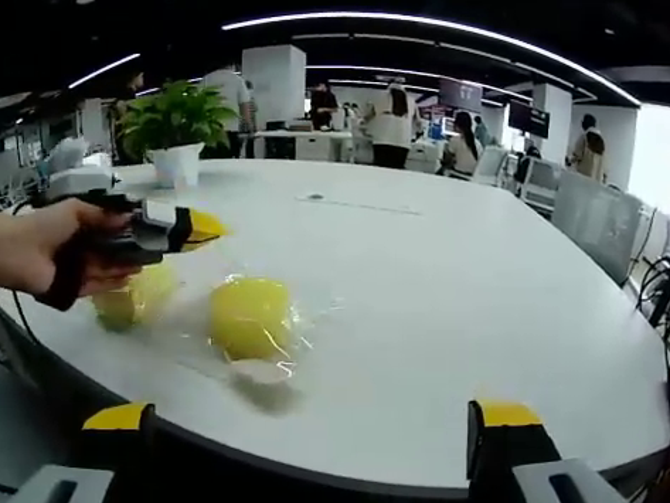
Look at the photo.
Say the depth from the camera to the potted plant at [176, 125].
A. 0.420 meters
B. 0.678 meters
B. 0.678 meters
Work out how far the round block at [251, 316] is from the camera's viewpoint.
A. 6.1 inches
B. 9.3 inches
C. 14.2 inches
B. 9.3 inches
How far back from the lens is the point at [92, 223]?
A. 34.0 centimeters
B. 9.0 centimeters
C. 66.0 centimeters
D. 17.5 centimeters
D. 17.5 centimeters
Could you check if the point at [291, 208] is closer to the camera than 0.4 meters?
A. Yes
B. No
B. No
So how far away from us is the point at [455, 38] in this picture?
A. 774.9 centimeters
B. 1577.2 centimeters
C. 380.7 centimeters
C. 380.7 centimeters
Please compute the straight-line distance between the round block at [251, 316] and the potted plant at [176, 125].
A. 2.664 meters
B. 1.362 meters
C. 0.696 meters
C. 0.696 meters
